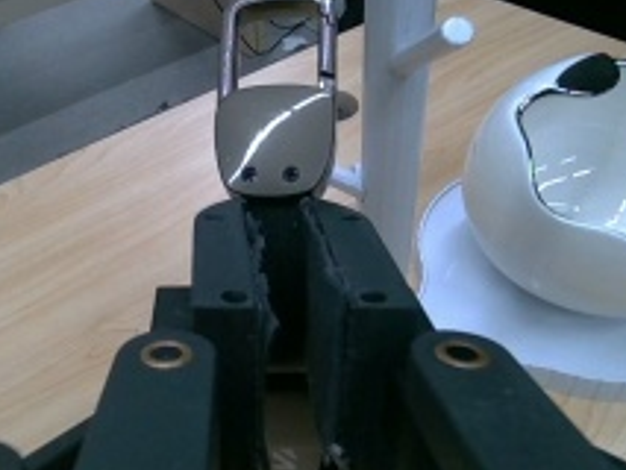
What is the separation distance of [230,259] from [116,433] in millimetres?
35

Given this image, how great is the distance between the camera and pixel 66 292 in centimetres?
37.3

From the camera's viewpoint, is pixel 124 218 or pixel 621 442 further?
pixel 124 218

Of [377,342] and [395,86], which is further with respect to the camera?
[395,86]

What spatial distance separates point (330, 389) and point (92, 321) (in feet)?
0.995

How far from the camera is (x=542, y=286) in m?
0.321

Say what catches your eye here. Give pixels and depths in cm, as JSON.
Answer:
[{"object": "polished silver metal key clip", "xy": [274, 107], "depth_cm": 11.2}]

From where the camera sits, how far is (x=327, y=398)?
86mm

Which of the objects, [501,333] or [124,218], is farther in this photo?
[124,218]

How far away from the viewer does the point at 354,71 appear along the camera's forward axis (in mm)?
549

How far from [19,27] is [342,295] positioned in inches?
86.96

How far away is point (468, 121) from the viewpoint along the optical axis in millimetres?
503

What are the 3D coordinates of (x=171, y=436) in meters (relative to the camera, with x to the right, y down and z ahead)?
(-0.013, 0.019, 0.059)

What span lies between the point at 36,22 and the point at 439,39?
7.049 ft

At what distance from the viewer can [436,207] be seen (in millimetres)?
410

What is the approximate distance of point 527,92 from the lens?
1.055ft

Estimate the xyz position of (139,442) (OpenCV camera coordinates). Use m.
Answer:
(-0.016, 0.019, 0.058)

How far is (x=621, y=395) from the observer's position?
1.073ft
